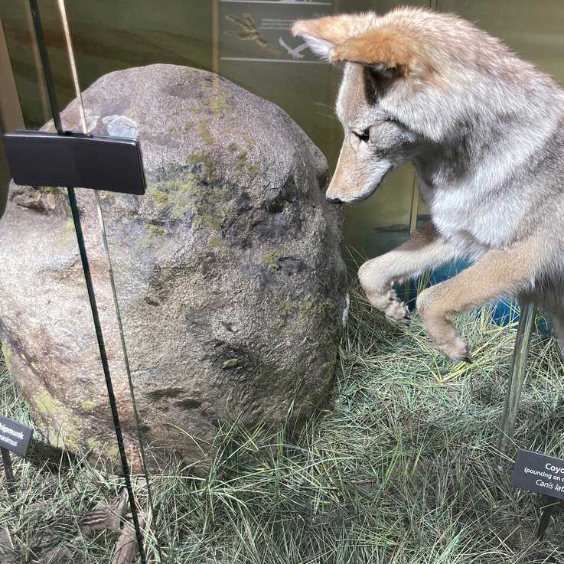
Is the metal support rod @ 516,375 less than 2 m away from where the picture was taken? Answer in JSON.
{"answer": true}
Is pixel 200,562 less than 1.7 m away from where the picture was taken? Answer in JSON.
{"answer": true}
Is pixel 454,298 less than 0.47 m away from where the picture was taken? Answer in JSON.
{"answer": false}
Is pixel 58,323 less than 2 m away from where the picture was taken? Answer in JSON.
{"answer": true}
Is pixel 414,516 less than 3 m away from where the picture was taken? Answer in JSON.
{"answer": true}
